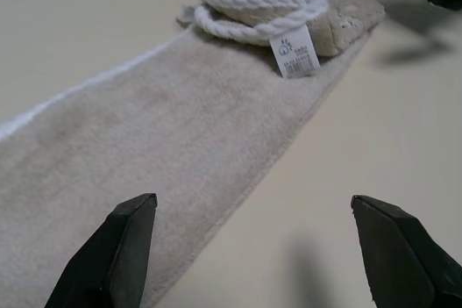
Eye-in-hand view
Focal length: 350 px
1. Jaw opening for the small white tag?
26 mm or so.
